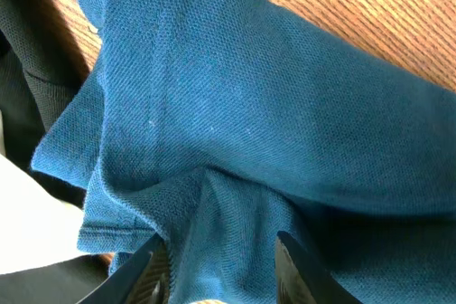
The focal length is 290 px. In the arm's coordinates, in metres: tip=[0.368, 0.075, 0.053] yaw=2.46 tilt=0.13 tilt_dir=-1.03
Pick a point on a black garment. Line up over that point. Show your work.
Black garment: pixel (4, 60)
Going straight down, the gripper lands at: (226, 219)
Error right in the image ≈ -0.099 m
Error up in the image ≈ 0.051 m
Image right, in the arm's axes = (cos(yaw), sin(yaw)) = (cos(2.46), sin(2.46)) = (-0.777, 0.630)
Image up, in the arm's axes = (-sin(yaw), cos(yaw)) = (-0.630, -0.777)
Move = error right * image right + error up * image up = -0.099 * (-0.777, 0.630) + 0.051 * (-0.630, -0.777) = (0.045, -0.102) m
New position = tip + move = (0.368, 0.075) + (0.045, -0.102) = (0.413, -0.027) m
Length of the move = sqrt(0.045^2 + (-0.102)^2) = 0.111 m
Already lined up (within 0.02 m)? 0.111 >= 0.02, so no
